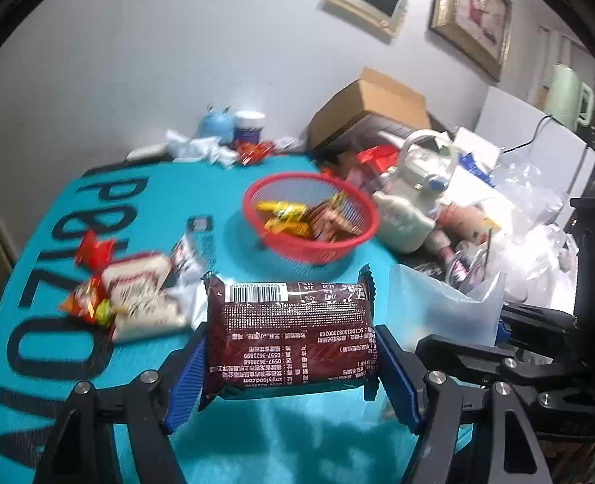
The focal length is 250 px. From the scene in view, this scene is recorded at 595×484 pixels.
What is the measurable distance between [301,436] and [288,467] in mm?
31

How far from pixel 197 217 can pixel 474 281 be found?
0.408 metres

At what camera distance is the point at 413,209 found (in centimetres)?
32.3

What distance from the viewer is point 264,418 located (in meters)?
0.172

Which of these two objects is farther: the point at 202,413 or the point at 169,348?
the point at 169,348

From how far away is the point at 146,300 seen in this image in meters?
0.189

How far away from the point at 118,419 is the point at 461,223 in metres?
0.551

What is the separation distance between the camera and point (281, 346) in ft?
0.292

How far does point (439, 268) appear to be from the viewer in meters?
0.389

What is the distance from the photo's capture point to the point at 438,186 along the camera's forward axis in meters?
0.300

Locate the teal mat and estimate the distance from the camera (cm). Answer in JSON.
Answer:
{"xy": [275, 465], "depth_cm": 13.9}

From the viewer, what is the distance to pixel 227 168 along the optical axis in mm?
496

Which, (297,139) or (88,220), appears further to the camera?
(297,139)

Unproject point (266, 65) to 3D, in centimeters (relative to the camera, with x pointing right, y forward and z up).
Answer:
(-7.2, 50.2, 43.8)

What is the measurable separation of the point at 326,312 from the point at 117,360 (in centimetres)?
21.6

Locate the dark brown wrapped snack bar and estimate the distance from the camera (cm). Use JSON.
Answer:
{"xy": [292, 331], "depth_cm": 9.3}

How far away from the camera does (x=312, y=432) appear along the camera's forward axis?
0.549 ft

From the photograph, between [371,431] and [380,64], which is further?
[380,64]

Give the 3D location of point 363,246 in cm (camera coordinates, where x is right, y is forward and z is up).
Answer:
(9.9, 36.6, -0.6)
